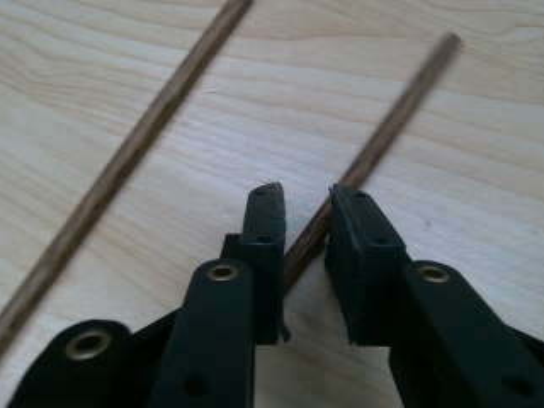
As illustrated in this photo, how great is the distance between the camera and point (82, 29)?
14.9cm

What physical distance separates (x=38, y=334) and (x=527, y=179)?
159 mm

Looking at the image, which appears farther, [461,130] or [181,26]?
[181,26]

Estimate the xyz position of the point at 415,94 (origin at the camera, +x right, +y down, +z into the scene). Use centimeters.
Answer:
(5.3, -4.0, 13.4)

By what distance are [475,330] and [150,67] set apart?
0.445 feet

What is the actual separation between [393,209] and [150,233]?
0.077 metres

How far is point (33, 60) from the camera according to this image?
0.144 meters

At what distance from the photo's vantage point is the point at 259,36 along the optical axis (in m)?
0.146

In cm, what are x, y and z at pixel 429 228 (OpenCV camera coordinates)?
(4.9, 0.8, 11.5)

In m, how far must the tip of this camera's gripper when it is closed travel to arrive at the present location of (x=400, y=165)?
0.040

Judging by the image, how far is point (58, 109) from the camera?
135mm

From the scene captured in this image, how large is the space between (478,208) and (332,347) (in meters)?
0.064

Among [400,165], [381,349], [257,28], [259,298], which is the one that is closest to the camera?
[259,298]

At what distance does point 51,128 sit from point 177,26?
6.3cm

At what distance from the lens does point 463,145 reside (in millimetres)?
126

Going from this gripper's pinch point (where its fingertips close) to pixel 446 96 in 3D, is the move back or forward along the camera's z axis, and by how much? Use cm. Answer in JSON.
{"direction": "forward", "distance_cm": 2.2}

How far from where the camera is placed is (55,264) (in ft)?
0.370

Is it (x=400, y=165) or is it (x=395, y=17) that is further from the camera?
(x=395, y=17)

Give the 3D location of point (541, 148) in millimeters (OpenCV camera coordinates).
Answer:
(93, -19, 125)

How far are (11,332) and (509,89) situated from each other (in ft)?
0.600

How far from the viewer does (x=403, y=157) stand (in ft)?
0.408

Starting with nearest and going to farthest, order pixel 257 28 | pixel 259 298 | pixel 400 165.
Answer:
pixel 259 298
pixel 400 165
pixel 257 28

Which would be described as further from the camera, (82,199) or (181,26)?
(181,26)

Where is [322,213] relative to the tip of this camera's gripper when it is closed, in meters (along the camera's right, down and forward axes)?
(0.006, -0.003, 0.004)

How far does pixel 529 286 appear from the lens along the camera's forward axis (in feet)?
0.353

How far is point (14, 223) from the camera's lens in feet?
0.388

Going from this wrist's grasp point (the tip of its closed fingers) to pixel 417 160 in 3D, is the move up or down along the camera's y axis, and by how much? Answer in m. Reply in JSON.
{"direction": "up", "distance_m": 0.021}
